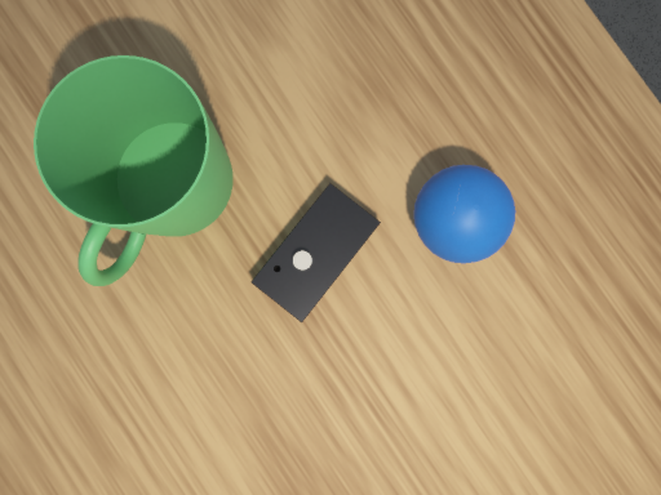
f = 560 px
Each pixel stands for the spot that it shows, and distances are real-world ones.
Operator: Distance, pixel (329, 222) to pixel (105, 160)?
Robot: 158 mm.
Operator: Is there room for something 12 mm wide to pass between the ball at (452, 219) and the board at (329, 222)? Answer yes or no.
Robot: Yes.
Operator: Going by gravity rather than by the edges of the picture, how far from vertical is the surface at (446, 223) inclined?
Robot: 52°.
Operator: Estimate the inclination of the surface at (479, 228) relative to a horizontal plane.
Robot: 24°.
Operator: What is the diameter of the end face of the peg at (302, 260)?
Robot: 13 mm.
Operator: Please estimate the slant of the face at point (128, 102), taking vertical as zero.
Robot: 3°.
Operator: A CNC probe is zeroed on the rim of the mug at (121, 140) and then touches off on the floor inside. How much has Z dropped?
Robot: 103 mm.
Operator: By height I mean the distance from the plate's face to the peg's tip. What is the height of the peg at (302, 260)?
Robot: 7 mm.
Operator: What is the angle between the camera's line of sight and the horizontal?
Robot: 86°.
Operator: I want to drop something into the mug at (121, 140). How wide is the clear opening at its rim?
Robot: 90 mm.
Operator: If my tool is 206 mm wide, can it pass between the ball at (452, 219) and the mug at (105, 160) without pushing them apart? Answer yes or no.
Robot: No.
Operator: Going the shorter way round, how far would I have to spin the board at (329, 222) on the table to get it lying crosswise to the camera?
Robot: 52°.
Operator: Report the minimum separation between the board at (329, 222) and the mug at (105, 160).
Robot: 48 mm.
